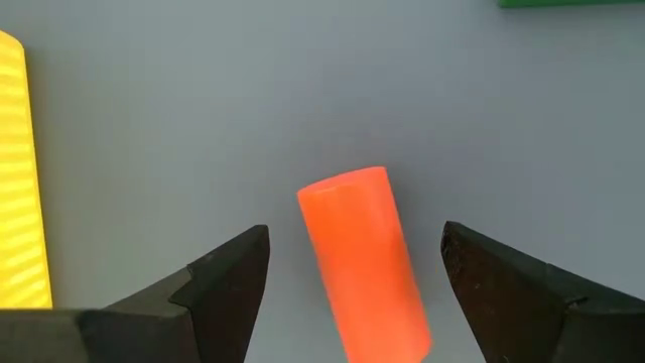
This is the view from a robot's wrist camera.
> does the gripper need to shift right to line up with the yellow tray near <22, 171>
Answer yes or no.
No.
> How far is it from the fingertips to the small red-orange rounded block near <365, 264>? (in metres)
Approx. 0.011 metres.
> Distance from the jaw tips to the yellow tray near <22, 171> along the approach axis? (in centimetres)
Approx. 2.7 centimetres.
